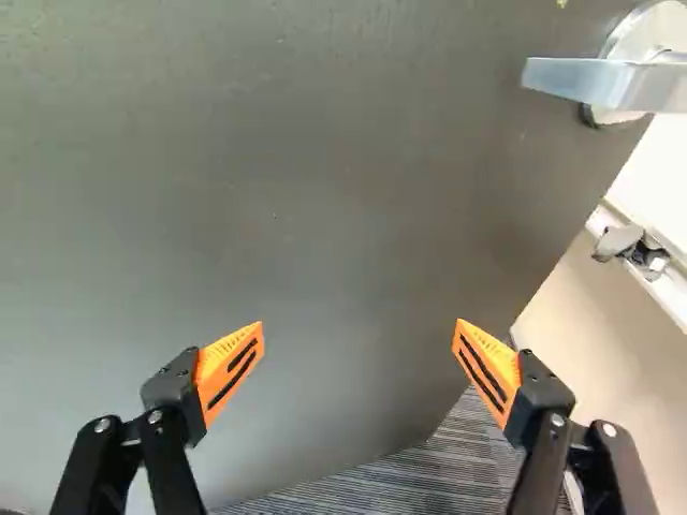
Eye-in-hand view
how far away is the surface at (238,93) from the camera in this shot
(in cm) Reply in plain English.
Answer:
14.0 centimetres, roughly.
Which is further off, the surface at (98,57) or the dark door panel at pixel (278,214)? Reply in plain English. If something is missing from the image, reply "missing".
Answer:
It would be the dark door panel at pixel (278,214).
